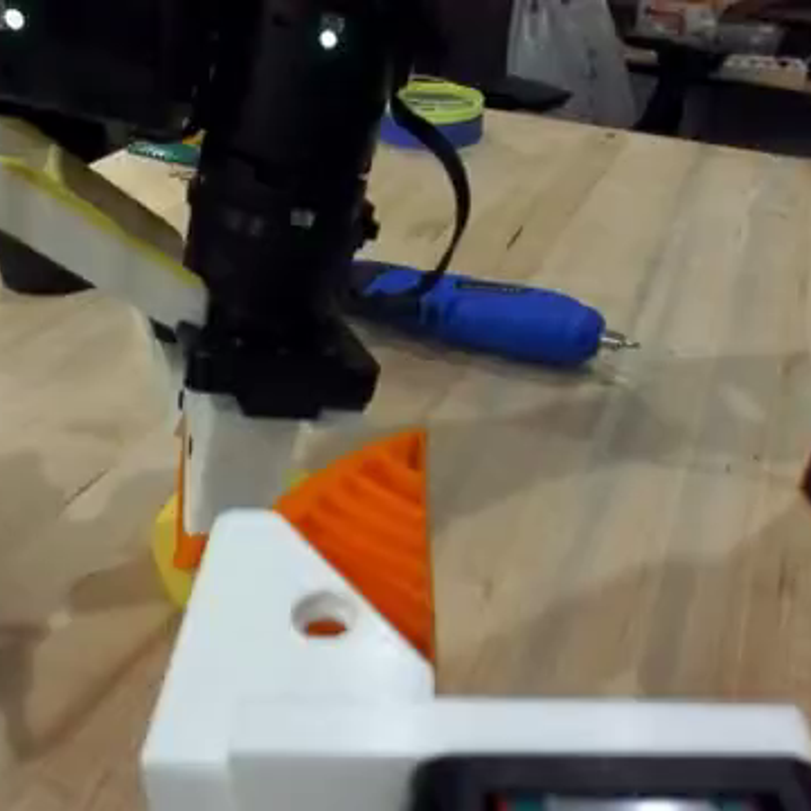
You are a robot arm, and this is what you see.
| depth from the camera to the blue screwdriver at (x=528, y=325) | 51 centimetres. |
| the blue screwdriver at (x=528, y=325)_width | 4 centimetres. |
